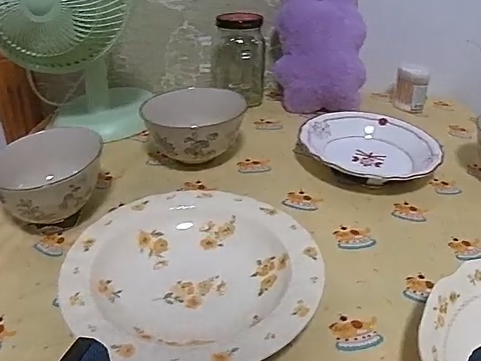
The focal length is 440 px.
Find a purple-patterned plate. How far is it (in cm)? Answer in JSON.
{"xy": [370, 150], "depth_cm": 56.0}
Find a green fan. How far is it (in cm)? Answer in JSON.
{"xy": [56, 3], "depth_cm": 40.4}
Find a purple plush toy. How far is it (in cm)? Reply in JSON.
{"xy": [320, 42], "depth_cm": 61.1}
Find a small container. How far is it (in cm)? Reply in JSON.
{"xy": [411, 87], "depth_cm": 67.6}
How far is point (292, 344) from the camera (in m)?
0.31
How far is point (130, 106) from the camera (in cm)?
60.7
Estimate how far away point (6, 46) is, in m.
0.44
